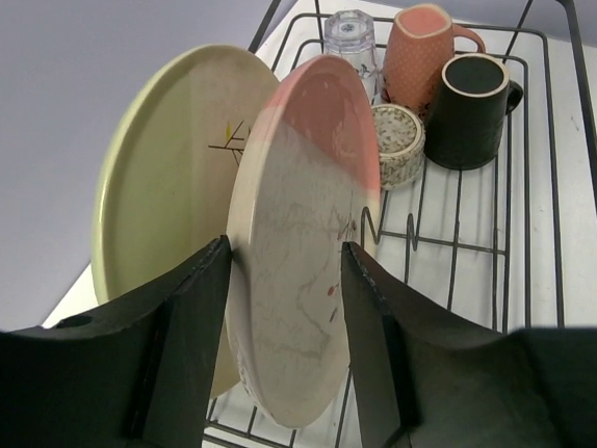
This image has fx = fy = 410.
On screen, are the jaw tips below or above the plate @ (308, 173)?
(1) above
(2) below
2
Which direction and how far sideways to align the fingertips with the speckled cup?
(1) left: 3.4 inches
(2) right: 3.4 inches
2
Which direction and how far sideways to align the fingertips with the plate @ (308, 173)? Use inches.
right: 0.3 inches
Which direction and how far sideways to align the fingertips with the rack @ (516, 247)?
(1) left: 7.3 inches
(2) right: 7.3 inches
2
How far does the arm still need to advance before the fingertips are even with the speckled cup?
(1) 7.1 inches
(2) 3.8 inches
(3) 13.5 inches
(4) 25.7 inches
1
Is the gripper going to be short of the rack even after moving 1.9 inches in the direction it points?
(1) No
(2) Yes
2
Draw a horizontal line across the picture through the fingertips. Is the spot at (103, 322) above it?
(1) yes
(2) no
2
